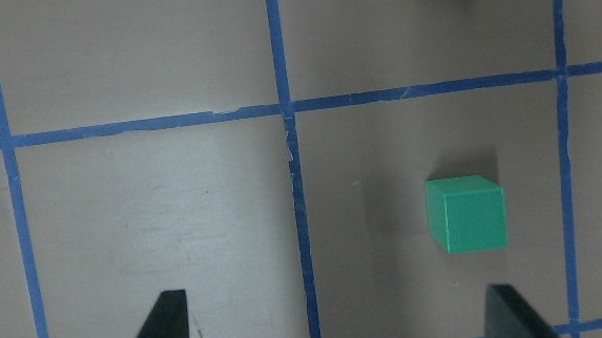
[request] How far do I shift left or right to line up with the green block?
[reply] Right by 12.2cm
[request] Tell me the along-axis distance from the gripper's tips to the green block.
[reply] 22.7cm
